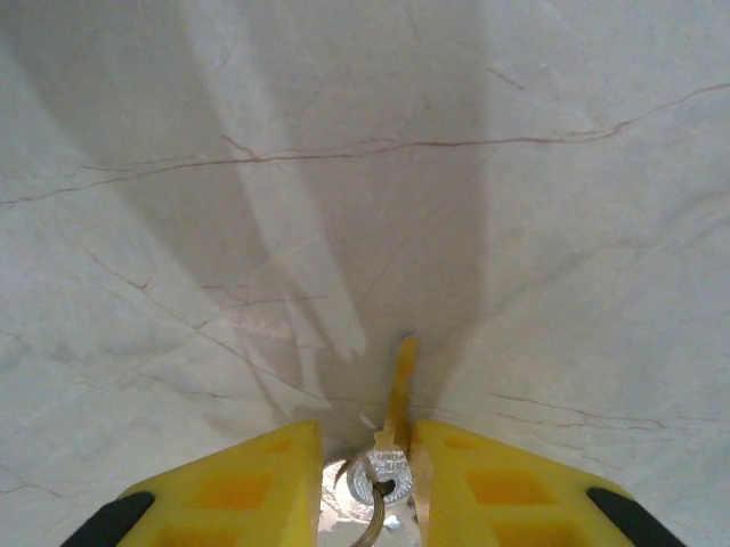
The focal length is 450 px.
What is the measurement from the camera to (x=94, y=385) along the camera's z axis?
109 mm

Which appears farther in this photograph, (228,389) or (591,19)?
(228,389)

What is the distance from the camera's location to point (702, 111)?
6.6 cm

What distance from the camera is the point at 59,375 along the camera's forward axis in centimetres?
11.0

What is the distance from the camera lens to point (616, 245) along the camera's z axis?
0.244 ft

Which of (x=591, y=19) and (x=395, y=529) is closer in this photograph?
(x=591, y=19)

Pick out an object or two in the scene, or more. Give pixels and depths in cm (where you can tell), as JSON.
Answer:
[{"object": "small metal ring", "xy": [379, 495]}, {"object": "key", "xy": [402, 370], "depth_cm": 9.0}]

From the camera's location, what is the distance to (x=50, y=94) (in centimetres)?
8.5

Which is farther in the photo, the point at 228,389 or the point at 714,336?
the point at 228,389

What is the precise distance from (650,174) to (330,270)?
0.184ft

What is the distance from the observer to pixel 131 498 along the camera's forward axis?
62 mm

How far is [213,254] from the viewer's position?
0.295 ft

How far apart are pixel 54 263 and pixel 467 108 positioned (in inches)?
3.65

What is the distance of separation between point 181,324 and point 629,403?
0.091 m

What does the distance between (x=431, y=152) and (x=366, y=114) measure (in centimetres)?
1.3

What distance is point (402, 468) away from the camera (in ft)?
0.315

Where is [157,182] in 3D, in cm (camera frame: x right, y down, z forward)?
(-3.9, -1.8, 8.7)

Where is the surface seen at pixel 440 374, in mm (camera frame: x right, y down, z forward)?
(16, 20, 89)
